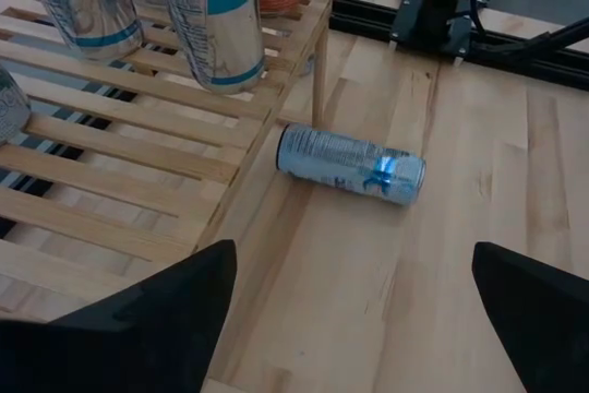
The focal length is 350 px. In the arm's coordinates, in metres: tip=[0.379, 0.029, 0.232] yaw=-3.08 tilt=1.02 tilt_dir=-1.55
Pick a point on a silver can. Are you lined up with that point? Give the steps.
Silver can: at (5, 109)
Spot straight below the gripper: below the picture
Error right in the picture: about -0.191 m
Error up in the picture: about 0.107 m
Picture right, in the arm's axes = (cos(yaw), sin(yaw)) = (cos(-3.08), sin(-3.08)) = (-0.998, -0.062)
Picture up, in the arm's axes = (-sin(yaw), cos(yaw)) = (0.062, -0.998)
Move = error right * picture right + error up * picture up = -0.191 * (-0.998, -0.062) + 0.107 * (0.062, -0.998) = (0.197, -0.095) m
New position = tip + move = (0.379, 0.029) + (0.197, -0.095) = (0.576, -0.066) m
Distance to move = sqrt(0.197^2 + (-0.095)^2) = 0.219 m
Lined up (within 0.02 m)? 0.219 >= 0.02, so no
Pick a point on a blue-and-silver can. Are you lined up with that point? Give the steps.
Blue-and-silver can: at (216, 25)
Spot straight below the gripper: below the picture
Error right in the picture: about -0.075 m
Error up in the picture: about 0.144 m
Picture right, in the arm's axes = (cos(yaw), sin(yaw)) = (cos(-3.08), sin(-3.08)) = (-0.998, -0.062)
Picture up, in the arm's axes = (-sin(yaw), cos(yaw)) = (0.062, -0.998)
Move = error right * picture right + error up * picture up = -0.075 * (-0.998, -0.062) + 0.144 * (0.062, -0.998) = (0.084, -0.139) m
New position = tip + move = (0.379, 0.029) + (0.084, -0.139) = (0.463, -0.110) m
Distance to move = sqrt(0.084^2 + (-0.139)^2) = 0.162 m
Lined up (within 0.02 m)? 0.162 >= 0.02, so no
